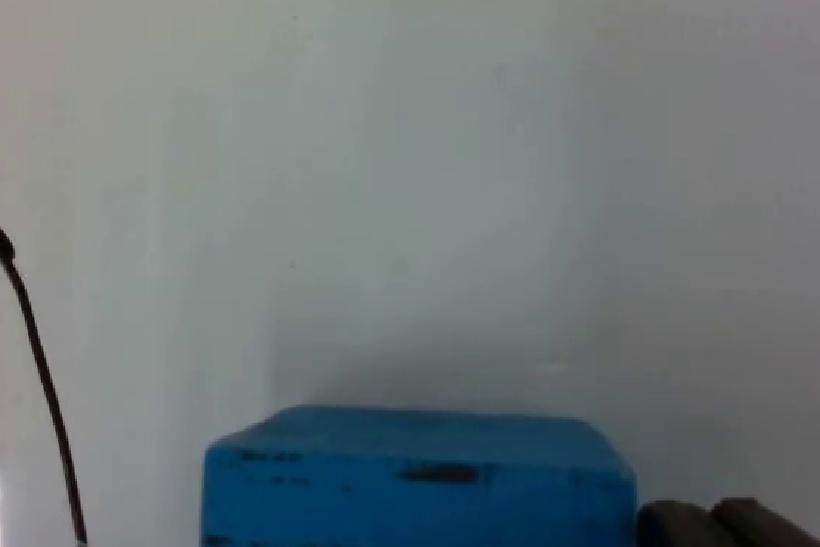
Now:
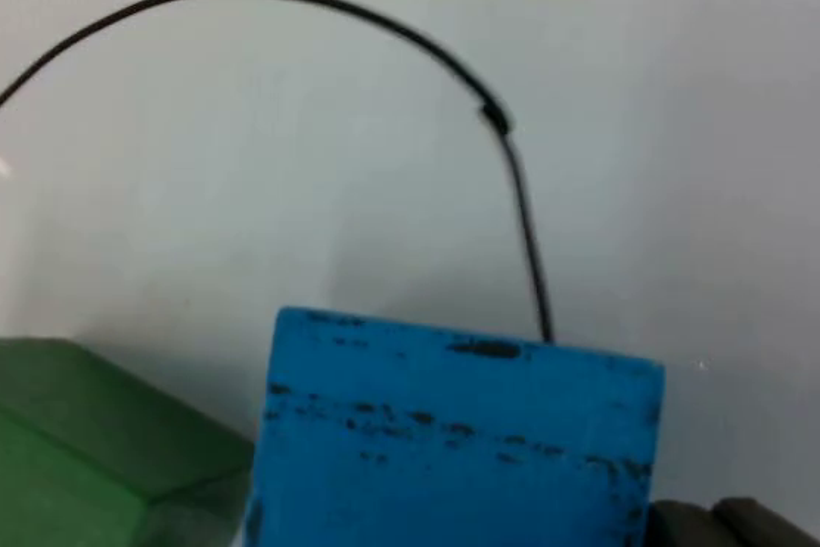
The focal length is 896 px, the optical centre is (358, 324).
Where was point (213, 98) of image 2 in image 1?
out of view
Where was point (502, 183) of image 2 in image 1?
[13, 309]
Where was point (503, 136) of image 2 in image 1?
[9, 260]
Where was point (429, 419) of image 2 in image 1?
moved
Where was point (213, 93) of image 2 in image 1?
out of view
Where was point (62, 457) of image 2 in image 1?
out of view
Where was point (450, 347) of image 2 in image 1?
moved
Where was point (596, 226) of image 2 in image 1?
[102, 342]
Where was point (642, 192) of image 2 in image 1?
[138, 305]
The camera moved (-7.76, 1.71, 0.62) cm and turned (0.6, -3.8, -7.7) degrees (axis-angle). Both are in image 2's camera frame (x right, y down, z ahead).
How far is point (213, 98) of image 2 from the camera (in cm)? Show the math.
Match in image 1: out of view, so can't triangulate
Depth ≈ 17.9 cm
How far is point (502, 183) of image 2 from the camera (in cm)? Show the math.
Match in image 1: (13, 309)
Lens distortion: small
Corrected for the turn = (13, 309) rotated by (-0.6, 3.8, 7.7) degrees = (84, 277)
Parallax in x = 84 − 502 = -418 px
Pixels from centre = 84 − 358 = -274 px
Depth = (focal length × move right − pixels from centre × move ahead) / parallax = (896 × (-7.76) − (-274) × 0.62) / (-418) = (-6952.96 − (-169.88)) / (-418) = -6783.08 / (-418) = 16.2 cm
